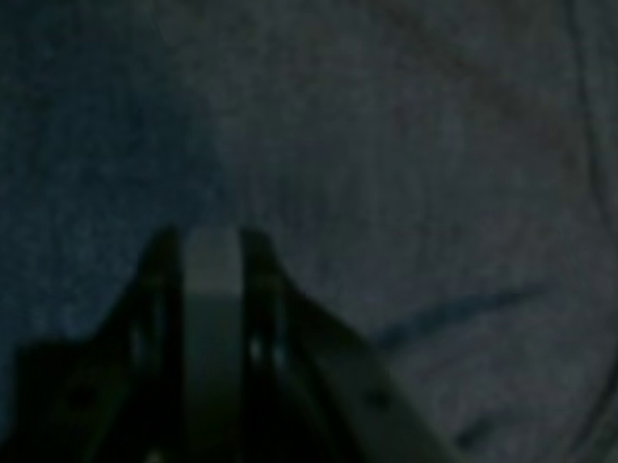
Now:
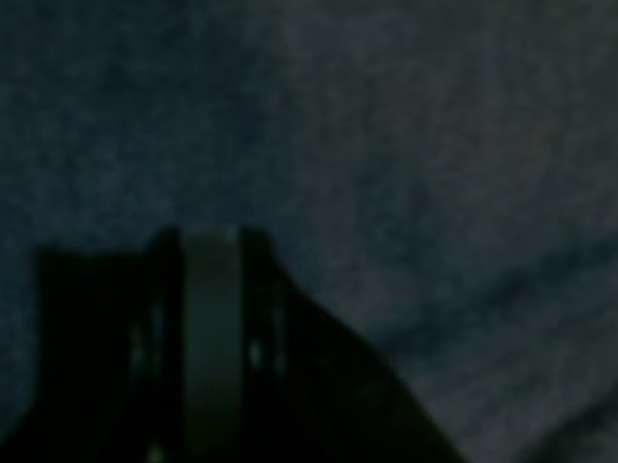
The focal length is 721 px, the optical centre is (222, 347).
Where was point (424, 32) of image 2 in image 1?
[321, 148]
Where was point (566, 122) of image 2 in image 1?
[428, 214]
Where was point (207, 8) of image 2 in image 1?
[162, 128]
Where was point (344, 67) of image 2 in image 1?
[263, 172]
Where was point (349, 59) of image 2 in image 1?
[267, 166]
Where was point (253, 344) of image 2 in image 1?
on the gripper
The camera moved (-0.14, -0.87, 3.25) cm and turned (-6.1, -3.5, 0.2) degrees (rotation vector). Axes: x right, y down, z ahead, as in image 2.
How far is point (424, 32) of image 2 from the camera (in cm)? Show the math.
Same point in image 1: (321, 148)
Lens distortion: small
With the camera's turn undone = (321, 148) rotated by (6.1, 3.5, -0.2) degrees = (370, 59)
Shift in x = 370 − 424 = -54 px
Pixels from centre = 370 − 222 = 148 px
Depth = (focal length × move right − pixels from centre × move ahead) / shift = (721 × (-0.14) − 148 × 3.25) / (-54) = (-100.94 − 481) / (-54) = -581.94 / (-54) = 10.8 cm
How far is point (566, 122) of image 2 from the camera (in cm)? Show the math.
Same point in image 1: (428, 214)
Lens distortion: small
With the camera's turn undone = (428, 214) rotated by (6.1, 3.5, -0.2) degrees = (482, 128)
Shift in x = 482 − 566 = -84 px
Pixels from centre = 482 − 222 = 260 px
Depth = (focal length × move right − pixels from centre × move ahead) / shift = (721 × (-0.14) − 260 × 3.25) / (-84) = (-100.94 − 845) / (-84) = -945.94 / (-84) = 11.3 cm
